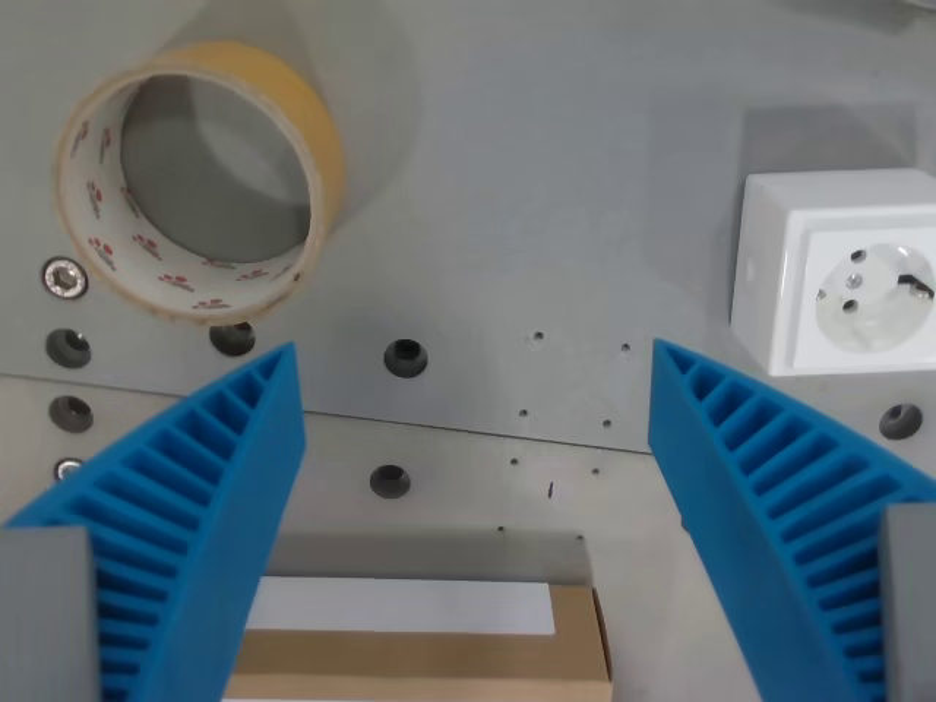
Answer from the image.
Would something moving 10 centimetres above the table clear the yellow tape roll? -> yes
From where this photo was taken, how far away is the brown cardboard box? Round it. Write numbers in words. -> thirty-six centimetres
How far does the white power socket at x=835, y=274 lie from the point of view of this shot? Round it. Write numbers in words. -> thirty-one centimetres
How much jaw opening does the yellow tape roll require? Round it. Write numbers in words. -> nine centimetres
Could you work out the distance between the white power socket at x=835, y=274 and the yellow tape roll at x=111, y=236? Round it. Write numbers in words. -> twenty-five centimetres
